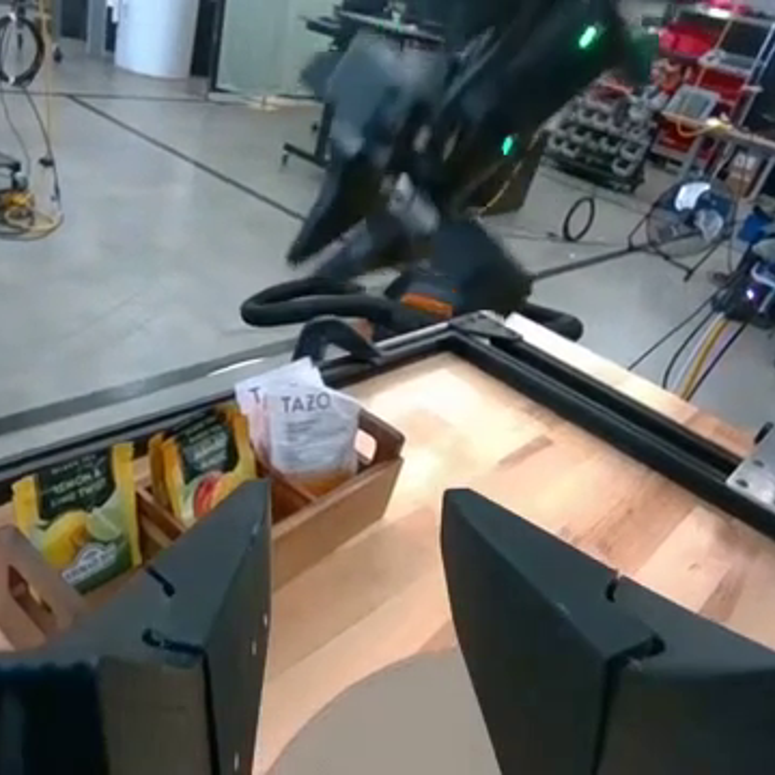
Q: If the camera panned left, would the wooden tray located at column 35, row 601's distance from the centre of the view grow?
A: No
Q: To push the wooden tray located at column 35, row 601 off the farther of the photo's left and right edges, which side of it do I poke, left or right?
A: Left
